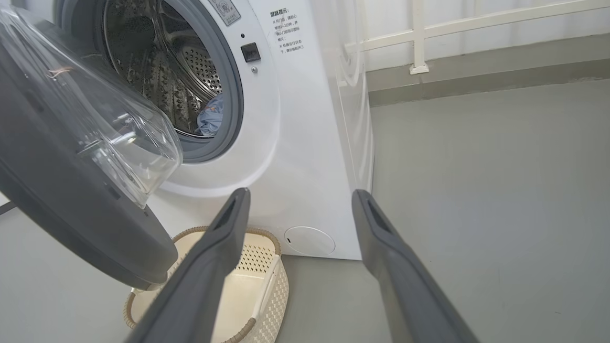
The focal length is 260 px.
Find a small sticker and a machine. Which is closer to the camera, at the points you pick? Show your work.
Small sticker: pixel (285, 19), depth ~ 28.2 cm
Machine: pixel (228, 39), depth ~ 32.9 cm
Depths: 28.2 < 32.9
Closer to the camera: small sticker
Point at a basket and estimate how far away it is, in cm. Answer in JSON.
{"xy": [257, 310], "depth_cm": 35.6}
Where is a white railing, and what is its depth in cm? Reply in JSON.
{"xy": [415, 34], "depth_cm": 94.3}
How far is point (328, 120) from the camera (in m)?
0.341
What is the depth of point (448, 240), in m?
0.516
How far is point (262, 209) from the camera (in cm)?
48.9
